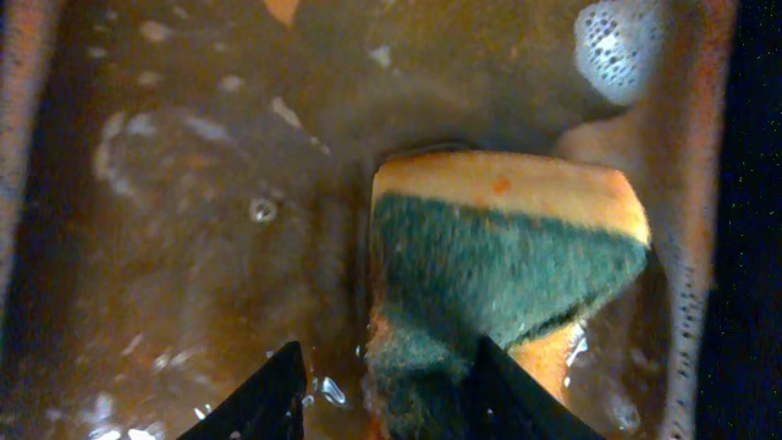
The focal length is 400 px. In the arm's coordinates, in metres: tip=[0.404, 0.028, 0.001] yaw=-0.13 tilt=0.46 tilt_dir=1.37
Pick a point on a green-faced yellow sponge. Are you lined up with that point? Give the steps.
Green-faced yellow sponge: at (508, 232)
Spot straight below the gripper: (388, 361)
Error right in the picture ≈ 0.024 m
Error up in the picture ≈ 0.031 m
Picture right, in the arm's axes = (cos(yaw), sin(yaw)) = (cos(-0.13), sin(-0.13)) = (0.992, -0.130)
Picture up, in the arm's axes = (-sin(yaw), cos(yaw)) = (0.130, 0.992)
Move = error right × picture right + error up × picture up = 0.024 × (0.992, -0.130) + 0.031 × (0.130, 0.992) = (0.028, 0.028) m
Goal = tip + move = (0.404, 0.028) + (0.028, 0.028) = (0.432, 0.056) m
Length of the move = √(0.028² + 0.028²) = 0.040 m
Lined up (within 0.02 m)? 0.040 ≥ 0.02, so no
